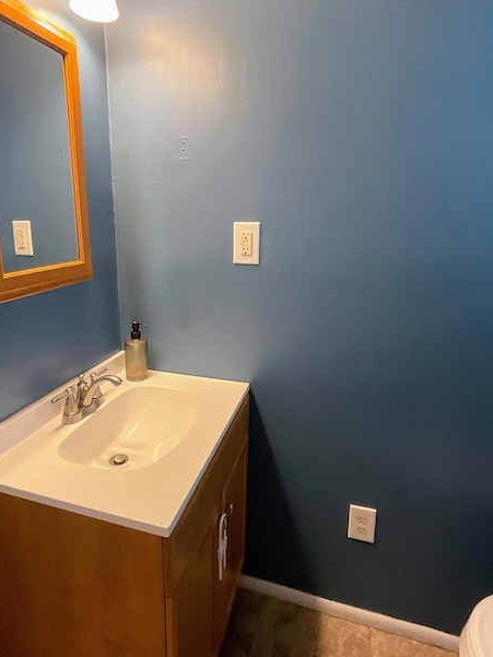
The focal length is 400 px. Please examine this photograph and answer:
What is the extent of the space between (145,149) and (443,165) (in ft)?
2.79

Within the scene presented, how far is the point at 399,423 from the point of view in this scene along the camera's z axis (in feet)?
4.09

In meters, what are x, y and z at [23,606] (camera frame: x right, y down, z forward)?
(-0.49, 0.60, 0.89)

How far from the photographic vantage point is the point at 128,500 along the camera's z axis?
2.54 feet

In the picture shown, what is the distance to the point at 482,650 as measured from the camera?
0.97 m

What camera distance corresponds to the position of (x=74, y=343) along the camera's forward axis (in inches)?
45.5

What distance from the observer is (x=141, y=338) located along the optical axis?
53.8 inches

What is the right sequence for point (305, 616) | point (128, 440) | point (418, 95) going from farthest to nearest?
point (305, 616) > point (128, 440) > point (418, 95)

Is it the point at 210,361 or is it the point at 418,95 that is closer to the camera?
the point at 418,95

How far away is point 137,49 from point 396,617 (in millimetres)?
1999

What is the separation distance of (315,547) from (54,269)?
1237mm

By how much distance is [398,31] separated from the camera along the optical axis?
98 centimetres

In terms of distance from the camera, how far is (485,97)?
969 mm

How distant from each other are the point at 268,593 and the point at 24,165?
161 cm

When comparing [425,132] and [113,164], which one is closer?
[425,132]

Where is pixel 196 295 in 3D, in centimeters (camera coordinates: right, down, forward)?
(-17, -11, 129)

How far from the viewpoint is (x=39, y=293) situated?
0.99m

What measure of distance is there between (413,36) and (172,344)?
110 centimetres

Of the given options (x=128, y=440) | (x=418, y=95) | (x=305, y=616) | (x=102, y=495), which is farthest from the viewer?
(x=305, y=616)

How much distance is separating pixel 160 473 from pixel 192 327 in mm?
563

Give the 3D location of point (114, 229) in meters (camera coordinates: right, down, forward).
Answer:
(-0.45, -0.34, 1.30)

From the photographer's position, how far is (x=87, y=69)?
3.57 feet

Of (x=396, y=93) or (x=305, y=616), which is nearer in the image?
(x=396, y=93)
